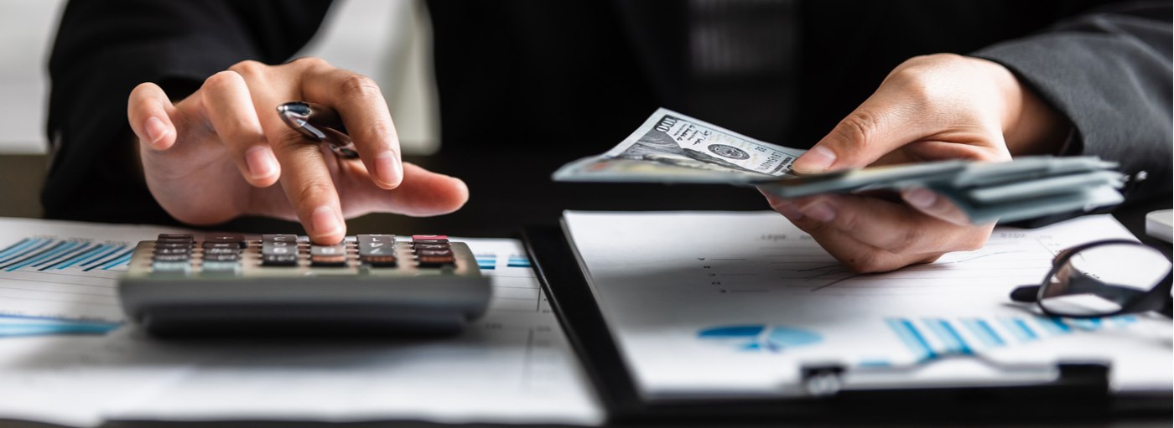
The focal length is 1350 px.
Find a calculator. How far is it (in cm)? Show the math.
Position in the image: (302, 286)
Endpoints: (119, 286), (489, 286)
Span in the image = 489 - 119 = 370 px
Physical span: about 11.7 cm
Depth = focal length * physical span / span in the image = 1350 * 11.7 / 370 = 42.7 cm
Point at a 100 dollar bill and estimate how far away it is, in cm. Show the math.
Position in the image: (683, 156)
Endpoints: (554, 172), (803, 152)
Span in the image = sqrt((803 - 554)^2 + (172 - 152)^2) = 250 px
Physical span: about 9.5 cm
Depth = focal length * physical span / span in the image = 1350 * 9.5 / 250 = 51.3 cm
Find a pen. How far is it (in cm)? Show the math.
Position in the image: (319, 126)
Endpoints: (281, 105), (358, 152)
Span in the image = sqrt((358 - 281)^2 + (152 - 105)^2) = 90 px
Physical span: about 3.8 cm
Depth = focal length * physical span / span in the image = 1350 * 3.8 / 90 = 57.0 cm
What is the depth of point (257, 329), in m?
0.430
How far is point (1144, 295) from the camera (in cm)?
46.9
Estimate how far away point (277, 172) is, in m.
0.538
